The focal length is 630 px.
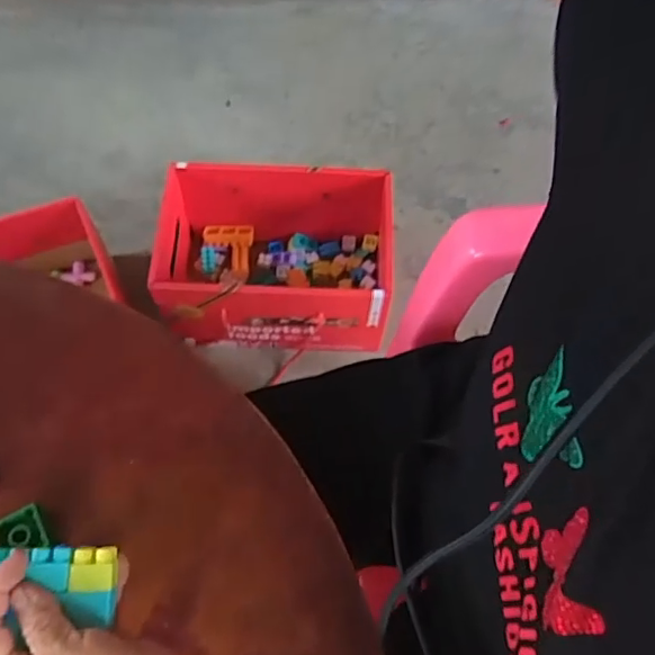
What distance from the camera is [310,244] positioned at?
1179 millimetres

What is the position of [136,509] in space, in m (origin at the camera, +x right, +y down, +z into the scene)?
(-0.136, 0.129, 0.446)

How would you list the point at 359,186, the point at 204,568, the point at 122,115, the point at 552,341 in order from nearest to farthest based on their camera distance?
the point at 552,341 → the point at 204,568 → the point at 359,186 → the point at 122,115

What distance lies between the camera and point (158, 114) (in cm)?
136.2

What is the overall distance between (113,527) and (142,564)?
34 mm

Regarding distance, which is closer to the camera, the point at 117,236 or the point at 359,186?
the point at 359,186

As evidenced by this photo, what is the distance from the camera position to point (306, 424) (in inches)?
20.84

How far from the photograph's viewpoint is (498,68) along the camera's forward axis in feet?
4.57

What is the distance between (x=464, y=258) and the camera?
0.54m

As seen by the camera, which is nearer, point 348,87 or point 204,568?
point 204,568

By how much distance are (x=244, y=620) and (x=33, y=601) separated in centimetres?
14.0

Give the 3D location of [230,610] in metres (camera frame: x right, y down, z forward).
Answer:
(-0.065, 0.190, 0.421)

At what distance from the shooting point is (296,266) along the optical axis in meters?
1.16

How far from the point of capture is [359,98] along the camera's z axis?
1411 mm

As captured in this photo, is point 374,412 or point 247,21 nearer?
point 374,412

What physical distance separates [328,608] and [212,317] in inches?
25.48

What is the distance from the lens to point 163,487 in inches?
17.89

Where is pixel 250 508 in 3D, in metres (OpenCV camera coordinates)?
(-0.055, 0.129, 0.449)

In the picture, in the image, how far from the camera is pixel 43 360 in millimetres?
505

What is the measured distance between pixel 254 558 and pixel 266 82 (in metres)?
1.27

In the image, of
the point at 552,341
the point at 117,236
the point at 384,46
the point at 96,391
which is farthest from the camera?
the point at 384,46

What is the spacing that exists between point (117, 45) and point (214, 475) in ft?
4.83

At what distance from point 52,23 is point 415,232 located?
3.511 ft
